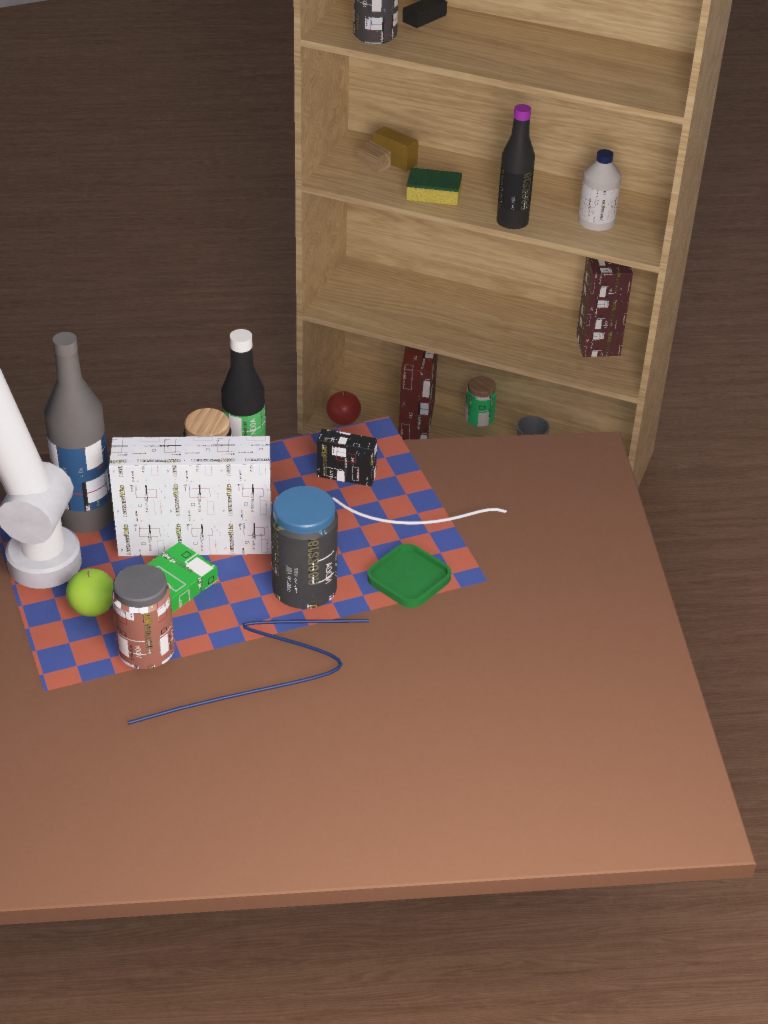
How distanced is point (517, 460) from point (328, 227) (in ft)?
3.671

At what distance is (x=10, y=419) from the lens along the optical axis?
2.077m

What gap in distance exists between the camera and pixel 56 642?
2150mm

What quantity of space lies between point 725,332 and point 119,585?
223.6cm

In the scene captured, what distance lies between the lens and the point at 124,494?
219.9 cm

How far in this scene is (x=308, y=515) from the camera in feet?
6.959

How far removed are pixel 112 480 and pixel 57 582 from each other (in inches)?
6.28

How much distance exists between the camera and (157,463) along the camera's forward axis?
2172 mm

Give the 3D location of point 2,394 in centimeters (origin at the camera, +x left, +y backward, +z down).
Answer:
(46.8, -205.7, -14.4)

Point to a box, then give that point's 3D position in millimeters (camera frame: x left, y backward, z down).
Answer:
[191,494], at (253, -2204, -23)

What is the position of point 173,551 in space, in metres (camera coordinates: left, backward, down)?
(0.281, -2.243, 0.053)

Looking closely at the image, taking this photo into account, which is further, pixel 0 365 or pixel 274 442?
pixel 0 365

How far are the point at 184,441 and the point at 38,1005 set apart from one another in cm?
95.1

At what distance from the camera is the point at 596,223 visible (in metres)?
3.090

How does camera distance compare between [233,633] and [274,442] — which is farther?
[274,442]

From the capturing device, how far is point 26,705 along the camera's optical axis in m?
2.071

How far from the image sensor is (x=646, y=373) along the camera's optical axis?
317.0 cm

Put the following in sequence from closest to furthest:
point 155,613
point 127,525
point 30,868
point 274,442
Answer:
point 30,868, point 155,613, point 127,525, point 274,442
